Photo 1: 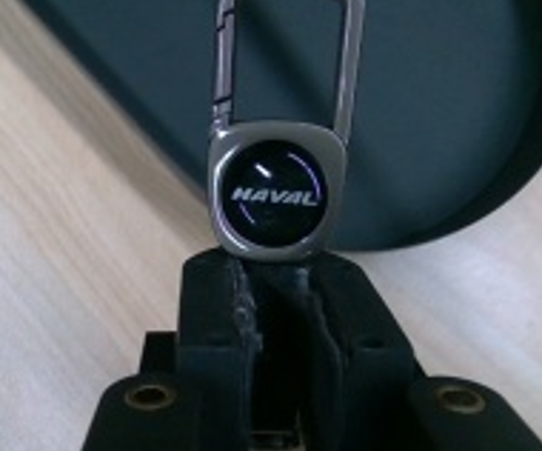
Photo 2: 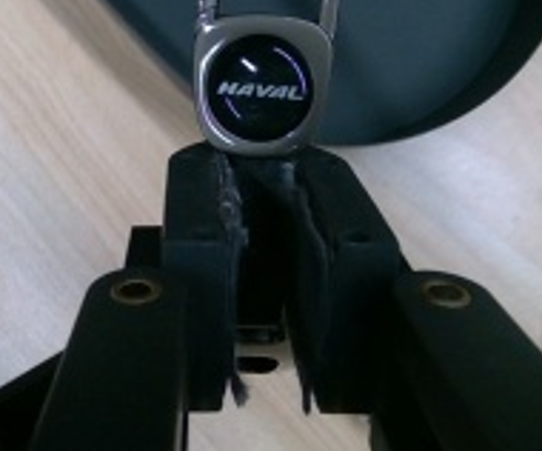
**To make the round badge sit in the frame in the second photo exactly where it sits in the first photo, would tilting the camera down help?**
no

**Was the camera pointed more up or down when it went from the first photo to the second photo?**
down

